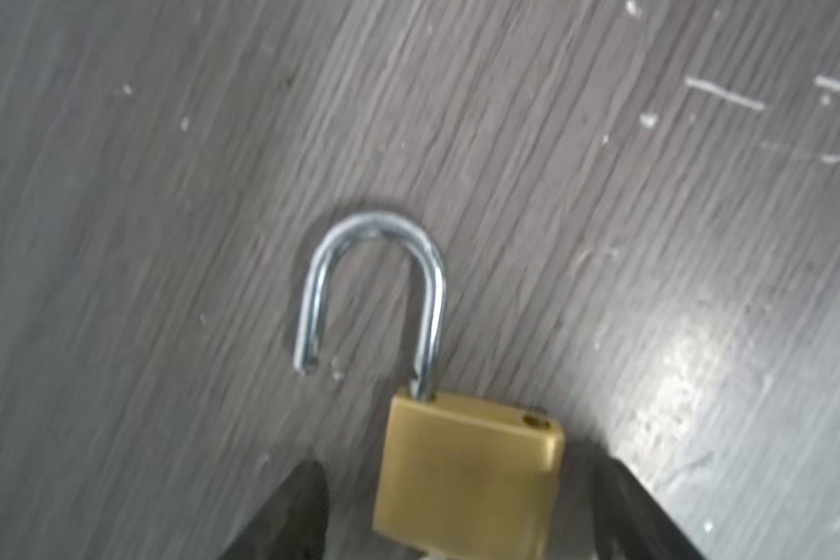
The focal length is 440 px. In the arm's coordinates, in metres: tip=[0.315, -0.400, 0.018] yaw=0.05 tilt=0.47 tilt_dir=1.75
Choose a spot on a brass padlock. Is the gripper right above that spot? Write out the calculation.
Brass padlock: at (471, 458)
Spot straight below the gripper: (451, 492)
Gap right in the picture: about 0.004 m
Gap up in the picture: about 0.010 m
Picture right, in the arm's axes = (cos(yaw), sin(yaw)) = (cos(0.05), sin(0.05)) = (0.999, 0.050)
Picture up, in the arm's axes = (-sin(yaw), cos(yaw)) = (-0.050, 0.999)
Move = gap right * picture right + gap up * picture up = 0.004 * (0.999, 0.050) + 0.010 * (-0.050, 0.999) = (0.003, 0.010) m
New position = tip + move = (0.315, -0.400) + (0.003, 0.010) = (0.318, -0.390) m
Distance to move = sqrt(0.003^2 + 0.010^2) = 0.010 m
Lined up (within 0.02 m)? 0.010 < 0.02, so yes
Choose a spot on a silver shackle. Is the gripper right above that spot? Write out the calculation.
Silver shackle: at (370, 224)
Spot straight below the gripper: (451, 492)
Gap right in the picture: about -0.017 m
Gap up in the picture: about 0.053 m
Picture right, in the arm's axes = (cos(yaw), sin(yaw)) = (cos(0.05), sin(0.05)) = (0.999, 0.050)
Picture up, in the arm's axes = (-sin(yaw), cos(yaw)) = (-0.050, 0.999)
Move = gap right * picture right + gap up * picture up = -0.017 * (0.999, 0.050) + 0.053 * (-0.050, 0.999) = (-0.020, 0.052) m
New position = tip + move = (0.315, -0.400) + (-0.020, 0.052) = (0.295, -0.348) m
Distance to move = sqrt((-0.020)^2 + 0.052^2) = 0.056 m
Lined up (within 0.02 m)? 0.056 >= 0.02, so no
